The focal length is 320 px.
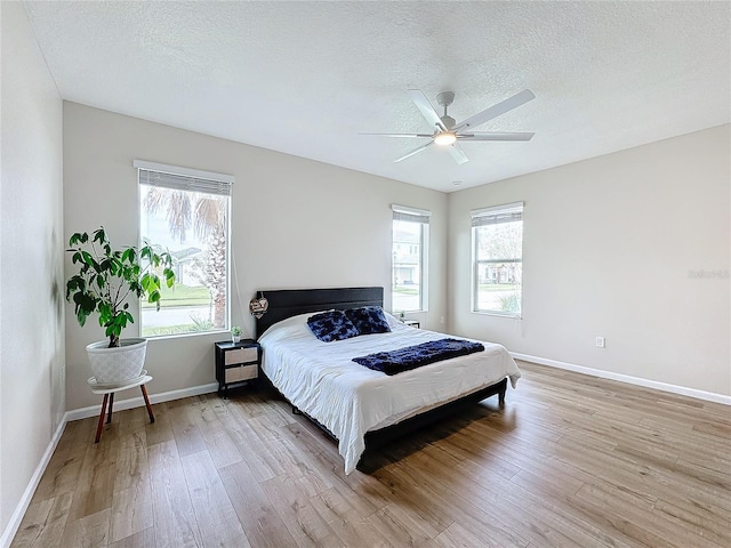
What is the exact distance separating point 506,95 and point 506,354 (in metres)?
2.36

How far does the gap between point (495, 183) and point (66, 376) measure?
5744mm

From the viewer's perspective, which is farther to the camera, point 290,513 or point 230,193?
point 230,193

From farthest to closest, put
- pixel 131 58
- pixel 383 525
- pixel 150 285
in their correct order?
pixel 150 285, pixel 131 58, pixel 383 525

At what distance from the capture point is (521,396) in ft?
11.4

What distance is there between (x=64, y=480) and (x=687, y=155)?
607 cm

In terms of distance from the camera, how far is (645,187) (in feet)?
12.3

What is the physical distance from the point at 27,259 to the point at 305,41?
2157mm

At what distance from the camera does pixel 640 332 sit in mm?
3795

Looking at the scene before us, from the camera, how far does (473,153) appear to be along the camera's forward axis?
3930 millimetres

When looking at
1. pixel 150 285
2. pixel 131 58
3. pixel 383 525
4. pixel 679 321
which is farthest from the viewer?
pixel 679 321

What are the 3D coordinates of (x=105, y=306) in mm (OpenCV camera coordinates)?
(-2048, 257, 2555)

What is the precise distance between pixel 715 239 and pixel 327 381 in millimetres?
4126

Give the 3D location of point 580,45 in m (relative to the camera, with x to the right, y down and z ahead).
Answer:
(1.38, -1.47, 2.08)

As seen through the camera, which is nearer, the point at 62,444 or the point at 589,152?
the point at 62,444

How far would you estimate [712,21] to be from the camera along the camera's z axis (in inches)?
74.2

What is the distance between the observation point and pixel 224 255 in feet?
12.1

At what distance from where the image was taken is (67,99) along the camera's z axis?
282cm

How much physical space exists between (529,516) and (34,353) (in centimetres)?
309

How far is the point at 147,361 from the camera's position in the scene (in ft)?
10.5

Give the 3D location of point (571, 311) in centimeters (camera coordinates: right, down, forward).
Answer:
(278, 50, 438)

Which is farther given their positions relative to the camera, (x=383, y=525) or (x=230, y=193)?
(x=230, y=193)

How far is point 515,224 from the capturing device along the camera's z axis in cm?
500
